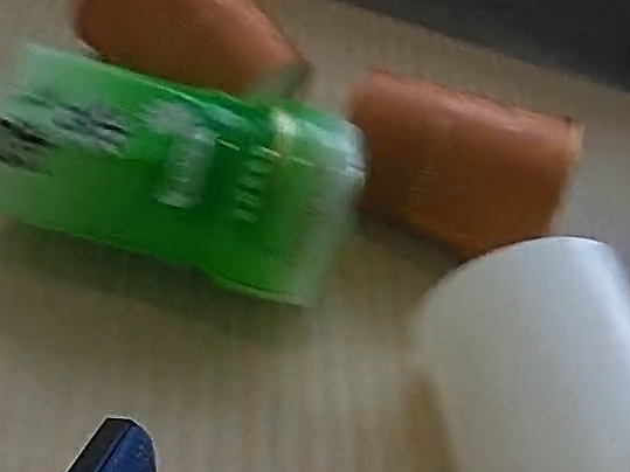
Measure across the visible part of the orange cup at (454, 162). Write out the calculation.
True size ≈ 5.8 cm
Edge pixels: (433, 239), (473, 95)
Size in the image = √((473 - 433)² + (239 - 95)²) = 149 px
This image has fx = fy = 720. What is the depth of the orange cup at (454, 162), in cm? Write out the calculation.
Depth = focal length · true size / size in the image = 720 · 5.8 / 149 = 28.0 cm
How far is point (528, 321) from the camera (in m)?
0.209
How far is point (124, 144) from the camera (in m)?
0.204
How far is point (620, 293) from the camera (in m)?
0.219
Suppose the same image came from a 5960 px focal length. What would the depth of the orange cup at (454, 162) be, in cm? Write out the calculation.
Depth = focal length · true size / size in the image = 5960 · 5.8 / 149 = 232.0 cm
